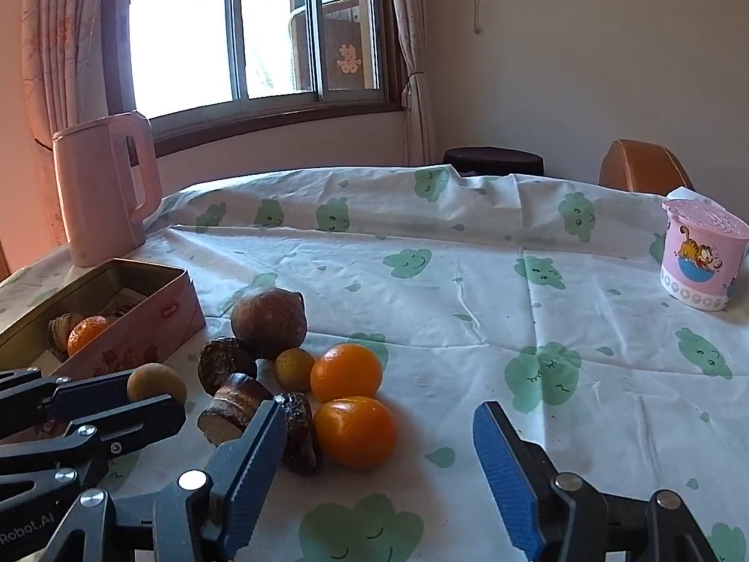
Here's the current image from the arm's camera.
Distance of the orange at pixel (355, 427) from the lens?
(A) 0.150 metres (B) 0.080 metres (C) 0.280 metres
A
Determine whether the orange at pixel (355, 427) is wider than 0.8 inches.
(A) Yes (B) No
A
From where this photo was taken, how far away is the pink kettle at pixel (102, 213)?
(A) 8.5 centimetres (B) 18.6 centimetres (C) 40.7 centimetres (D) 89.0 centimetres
C
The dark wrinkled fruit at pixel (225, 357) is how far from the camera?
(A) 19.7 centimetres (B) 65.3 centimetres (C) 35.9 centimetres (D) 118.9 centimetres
A
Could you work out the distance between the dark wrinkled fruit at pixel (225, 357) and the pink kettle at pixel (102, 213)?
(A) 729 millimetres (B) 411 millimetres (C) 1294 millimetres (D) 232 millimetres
B
